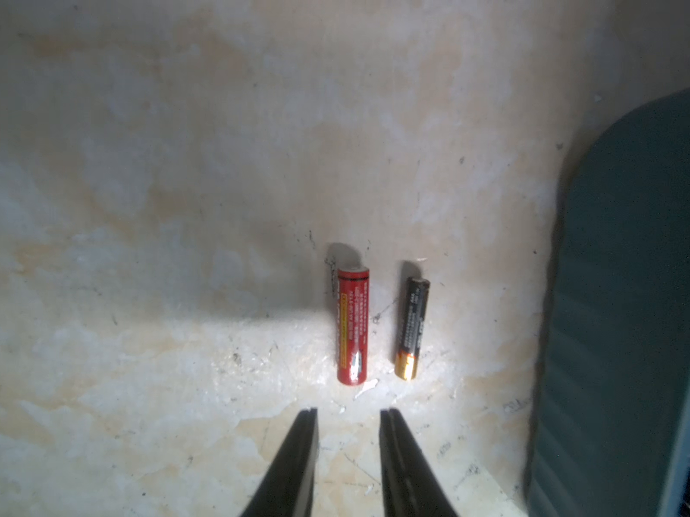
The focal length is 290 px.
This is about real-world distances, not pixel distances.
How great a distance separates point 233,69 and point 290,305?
3.50 inches

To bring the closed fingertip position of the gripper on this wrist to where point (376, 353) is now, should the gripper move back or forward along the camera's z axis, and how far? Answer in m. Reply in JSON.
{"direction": "forward", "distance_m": 0.040}

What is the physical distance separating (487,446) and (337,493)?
82 mm

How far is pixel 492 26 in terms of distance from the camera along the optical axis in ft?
0.366

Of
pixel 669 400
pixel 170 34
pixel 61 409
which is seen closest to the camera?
pixel 669 400

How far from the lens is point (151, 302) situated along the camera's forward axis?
124 mm

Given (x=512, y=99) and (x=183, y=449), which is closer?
(x=512, y=99)

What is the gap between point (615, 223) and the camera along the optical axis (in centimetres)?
9.5

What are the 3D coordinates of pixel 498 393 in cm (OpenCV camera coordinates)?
(7.8, 6.4, 14.4)

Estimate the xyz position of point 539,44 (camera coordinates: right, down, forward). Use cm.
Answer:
(7.9, -8.1, 11.4)

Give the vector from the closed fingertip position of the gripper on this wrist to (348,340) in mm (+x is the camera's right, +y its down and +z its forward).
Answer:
(-3, -19, 25)

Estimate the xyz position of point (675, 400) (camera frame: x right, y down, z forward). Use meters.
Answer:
(0.089, 0.036, 0.074)

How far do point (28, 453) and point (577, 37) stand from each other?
0.288 m

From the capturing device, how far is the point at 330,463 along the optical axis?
0.145m

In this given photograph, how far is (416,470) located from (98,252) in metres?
0.135

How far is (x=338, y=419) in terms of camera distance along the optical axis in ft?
0.462

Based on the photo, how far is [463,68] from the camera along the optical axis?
11.4 cm

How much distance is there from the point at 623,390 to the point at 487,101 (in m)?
0.109

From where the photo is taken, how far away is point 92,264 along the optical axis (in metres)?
0.119

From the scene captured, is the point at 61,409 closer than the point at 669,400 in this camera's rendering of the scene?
No

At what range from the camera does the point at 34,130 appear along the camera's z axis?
0.109 metres

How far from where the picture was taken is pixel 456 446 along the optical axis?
149mm

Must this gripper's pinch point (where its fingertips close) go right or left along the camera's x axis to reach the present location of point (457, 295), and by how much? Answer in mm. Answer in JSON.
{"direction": "right", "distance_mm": 48}

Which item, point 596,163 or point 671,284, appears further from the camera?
point 596,163

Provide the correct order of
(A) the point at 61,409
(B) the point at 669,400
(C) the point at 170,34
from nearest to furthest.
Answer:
(B) the point at 669,400, (C) the point at 170,34, (A) the point at 61,409

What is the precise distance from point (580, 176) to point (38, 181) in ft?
0.696

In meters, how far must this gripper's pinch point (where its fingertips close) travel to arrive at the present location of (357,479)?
0.077
